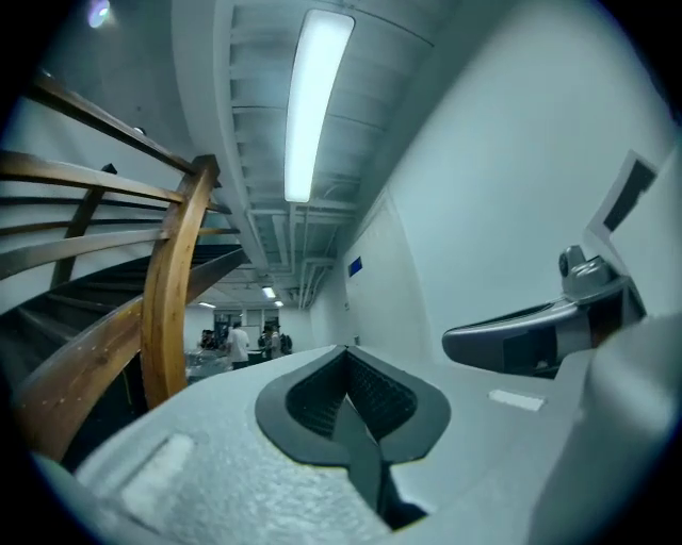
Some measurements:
Q: Need depth of point <476, 162> from the camera.
A: 42.0 cm.
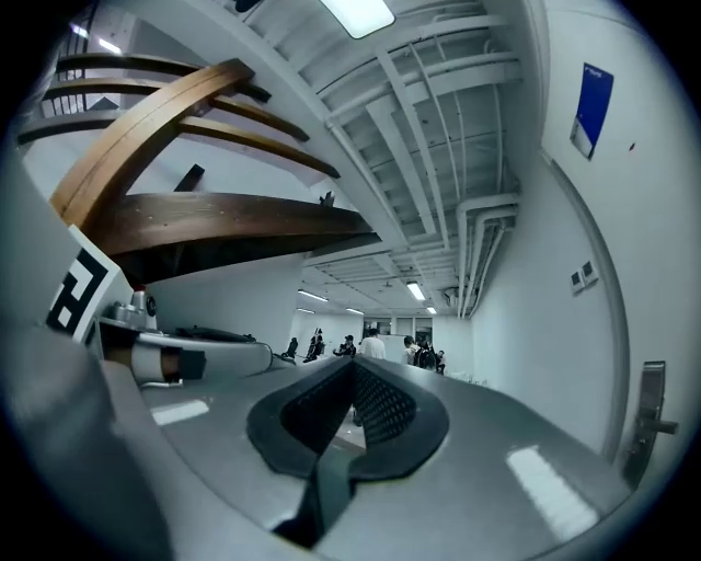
Q: Need depth of point <383, 164> from the camera.
A: 116.9 cm.
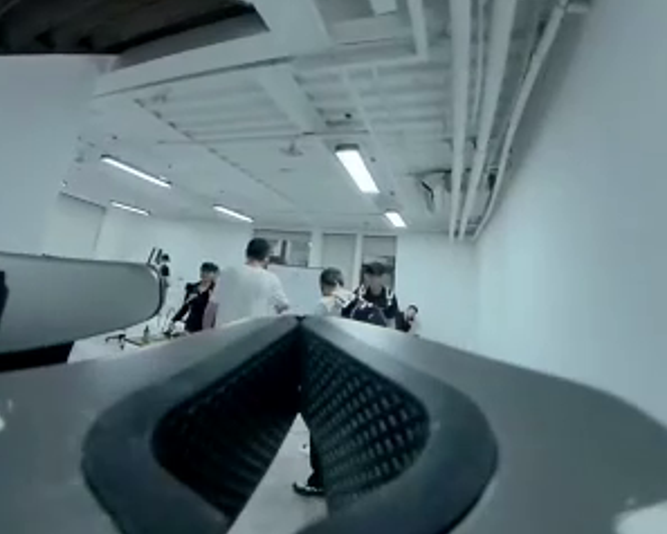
Q: Need depth of point <582, 61> from the camera.
A: 94.0 cm.
